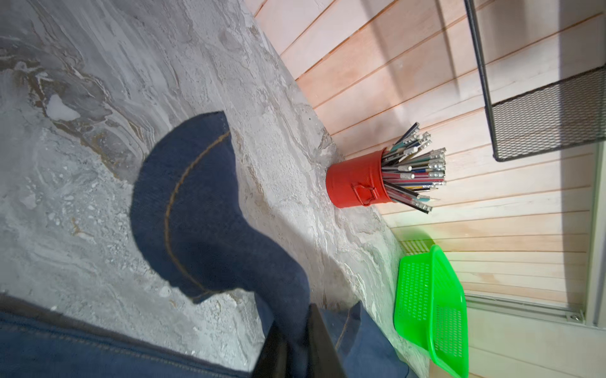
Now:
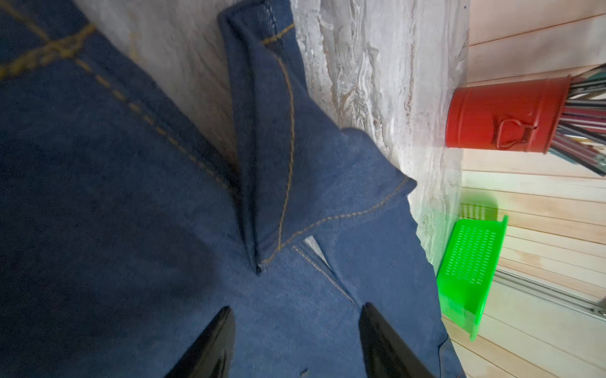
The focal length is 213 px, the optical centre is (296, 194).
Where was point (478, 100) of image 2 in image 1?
[340, 174]
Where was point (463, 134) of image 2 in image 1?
[341, 198]
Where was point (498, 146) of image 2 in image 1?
[362, 203]
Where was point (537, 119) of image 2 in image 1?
[372, 182]
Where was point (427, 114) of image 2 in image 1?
[293, 197]
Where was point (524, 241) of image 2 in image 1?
[471, 263]
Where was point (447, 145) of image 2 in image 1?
[338, 207]
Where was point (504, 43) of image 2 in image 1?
[355, 128]
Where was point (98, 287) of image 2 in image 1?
out of view
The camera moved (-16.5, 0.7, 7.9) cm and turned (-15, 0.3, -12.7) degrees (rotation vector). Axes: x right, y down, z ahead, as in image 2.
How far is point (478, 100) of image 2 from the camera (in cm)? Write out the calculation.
In image 1: (340, 174)
Lens distortion: small
With the camera's turn undone = (340, 174) rotated by (15, -0.3, 12.7) degrees = (351, 126)
Parallax in x = 351 - 478 = -127 px
Pixels from centre = 351 - 296 = 55 px
Depth = (focal length × move right - pixels from centre × move ahead) / parallax = (213 × (-16.5) - 55 × 7.9) / (-127) = (-3514.5 - 434.5) / (-127) = -3949 / (-127) = 31.1 cm
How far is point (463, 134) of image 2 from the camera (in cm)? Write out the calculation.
In image 1: (341, 198)
Lens distortion: small
With the camera's turn undone = (341, 198) rotated by (15, -0.3, 12.7) degrees = (345, 152)
Parallax in x = 345 - 463 = -118 px
Pixels from centre = 345 - 296 = 49 px
Depth = (focal length × move right - pixels from centre × move ahead) / parallax = (213 × (-16.5) - 49 × 7.9) / (-118) = (-3514.5 - 387.1) / (-118) = -3901.6 / (-118) = 33.1 cm
